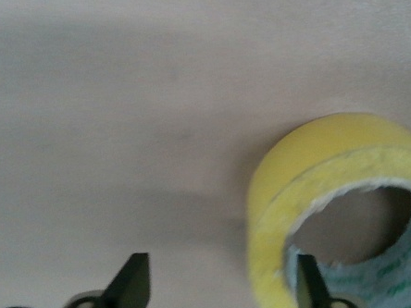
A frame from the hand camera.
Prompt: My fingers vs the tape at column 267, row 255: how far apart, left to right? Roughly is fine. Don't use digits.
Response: Right: two centimetres

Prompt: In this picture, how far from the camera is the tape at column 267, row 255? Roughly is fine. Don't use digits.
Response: Fourteen centimetres

